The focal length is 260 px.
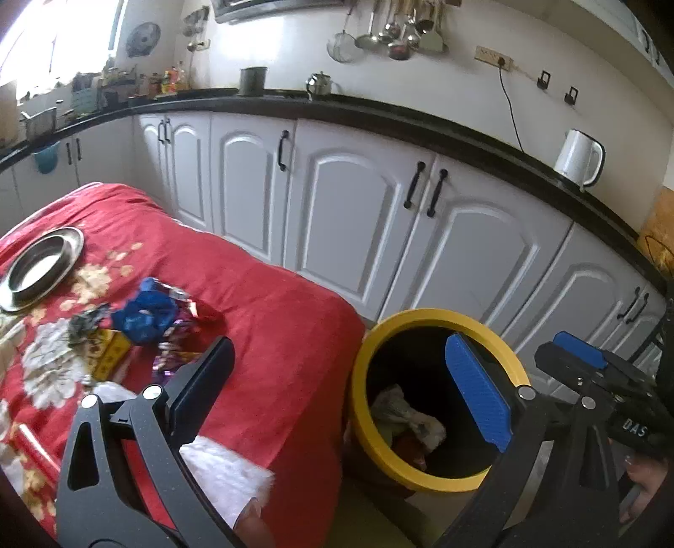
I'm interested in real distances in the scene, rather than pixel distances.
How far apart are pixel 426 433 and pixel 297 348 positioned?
333 mm

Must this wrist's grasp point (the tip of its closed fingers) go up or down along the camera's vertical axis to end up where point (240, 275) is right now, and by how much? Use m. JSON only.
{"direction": "up", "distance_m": 0.028}

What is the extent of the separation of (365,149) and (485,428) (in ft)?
2.089

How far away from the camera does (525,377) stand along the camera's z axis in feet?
0.911

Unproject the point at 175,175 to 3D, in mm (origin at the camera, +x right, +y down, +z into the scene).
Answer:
(-769, -445, 1008)

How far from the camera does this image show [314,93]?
92.9 centimetres

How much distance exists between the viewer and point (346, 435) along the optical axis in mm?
234

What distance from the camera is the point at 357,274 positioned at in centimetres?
80.7

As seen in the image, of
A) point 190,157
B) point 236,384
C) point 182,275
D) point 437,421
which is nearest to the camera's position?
point 236,384

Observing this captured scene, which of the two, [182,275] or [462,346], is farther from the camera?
[182,275]

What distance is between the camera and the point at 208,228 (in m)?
1.066

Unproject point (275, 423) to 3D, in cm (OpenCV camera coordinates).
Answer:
(-4.5, 11.4, 16.3)

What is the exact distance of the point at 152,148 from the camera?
3.281ft

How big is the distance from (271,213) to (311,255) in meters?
0.199

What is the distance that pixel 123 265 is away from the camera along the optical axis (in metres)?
0.238

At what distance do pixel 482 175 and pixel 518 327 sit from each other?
45.6cm

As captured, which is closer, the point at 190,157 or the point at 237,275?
the point at 237,275

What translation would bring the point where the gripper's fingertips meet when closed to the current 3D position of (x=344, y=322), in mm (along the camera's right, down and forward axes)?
(9, 23, 142)

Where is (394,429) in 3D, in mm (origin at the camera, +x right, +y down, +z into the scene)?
(104, 289, 394)

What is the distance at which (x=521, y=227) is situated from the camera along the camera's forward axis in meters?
0.500

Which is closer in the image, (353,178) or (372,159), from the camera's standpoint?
(372,159)

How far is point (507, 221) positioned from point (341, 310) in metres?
0.489

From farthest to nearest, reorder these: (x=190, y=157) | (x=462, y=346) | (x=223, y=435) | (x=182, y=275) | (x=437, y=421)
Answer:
(x=190, y=157)
(x=437, y=421)
(x=182, y=275)
(x=223, y=435)
(x=462, y=346)

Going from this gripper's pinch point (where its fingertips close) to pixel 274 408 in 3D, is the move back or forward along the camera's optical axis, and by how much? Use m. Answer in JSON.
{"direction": "forward", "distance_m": 0.041}

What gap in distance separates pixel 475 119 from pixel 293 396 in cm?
113.3

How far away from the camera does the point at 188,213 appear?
3.588ft

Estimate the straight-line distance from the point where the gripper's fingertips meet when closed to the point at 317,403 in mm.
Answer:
98
